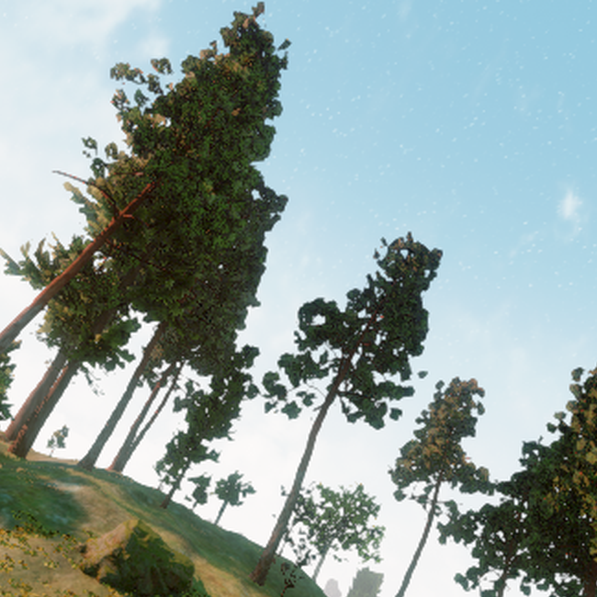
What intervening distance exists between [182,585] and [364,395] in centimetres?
2333

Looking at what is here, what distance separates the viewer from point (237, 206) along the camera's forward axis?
181 ft

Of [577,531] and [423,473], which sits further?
[423,473]

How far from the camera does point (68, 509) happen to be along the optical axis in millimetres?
37548

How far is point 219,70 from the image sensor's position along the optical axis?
5442 centimetres

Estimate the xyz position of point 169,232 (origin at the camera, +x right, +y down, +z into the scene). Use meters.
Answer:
(-12.27, -6.36, 56.93)

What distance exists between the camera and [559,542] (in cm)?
4411

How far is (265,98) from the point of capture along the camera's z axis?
56.0 meters

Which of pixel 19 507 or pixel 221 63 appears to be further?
pixel 221 63

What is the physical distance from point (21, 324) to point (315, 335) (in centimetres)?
2456

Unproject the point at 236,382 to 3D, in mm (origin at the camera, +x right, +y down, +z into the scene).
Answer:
(-5671, 7760, 54107)

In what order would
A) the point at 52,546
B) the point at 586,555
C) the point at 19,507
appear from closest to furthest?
the point at 52,546 < the point at 19,507 < the point at 586,555

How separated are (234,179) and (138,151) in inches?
352

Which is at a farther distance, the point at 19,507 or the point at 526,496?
the point at 526,496

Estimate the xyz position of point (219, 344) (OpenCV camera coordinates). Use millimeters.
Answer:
(-8641, 5066, 65139)

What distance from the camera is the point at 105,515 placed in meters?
38.7

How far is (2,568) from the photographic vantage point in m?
27.7

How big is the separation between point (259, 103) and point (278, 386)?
26938mm

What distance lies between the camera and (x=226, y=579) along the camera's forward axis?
39.5m

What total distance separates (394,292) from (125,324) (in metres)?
24.9

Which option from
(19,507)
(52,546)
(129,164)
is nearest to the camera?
(52,546)

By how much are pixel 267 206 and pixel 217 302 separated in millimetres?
12201

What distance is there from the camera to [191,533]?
160ft
